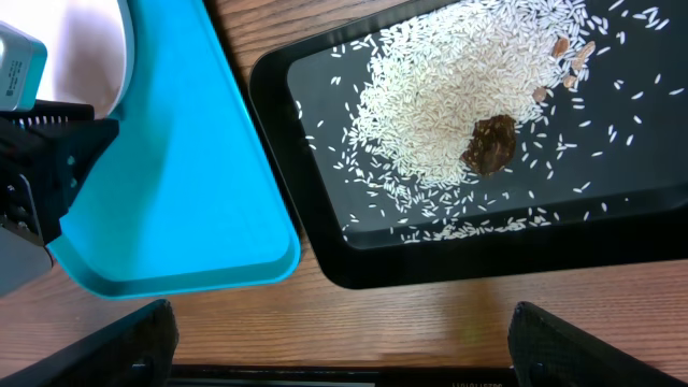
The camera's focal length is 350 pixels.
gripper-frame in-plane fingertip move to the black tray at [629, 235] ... right: 7.8 in and down: 2.2 in
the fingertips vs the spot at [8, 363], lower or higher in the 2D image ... higher
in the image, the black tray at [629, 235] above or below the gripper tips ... above
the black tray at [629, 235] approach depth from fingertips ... 5.2 in
